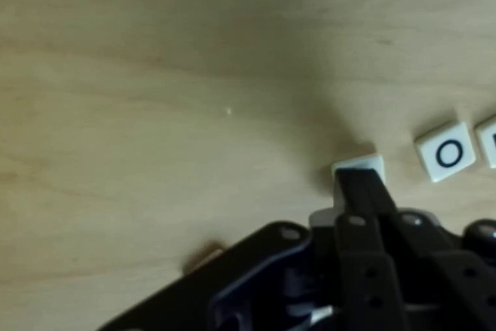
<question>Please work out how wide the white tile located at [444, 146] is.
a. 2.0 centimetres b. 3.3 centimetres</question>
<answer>a.</answer>
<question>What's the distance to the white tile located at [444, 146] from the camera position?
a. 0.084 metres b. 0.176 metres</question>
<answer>b.</answer>
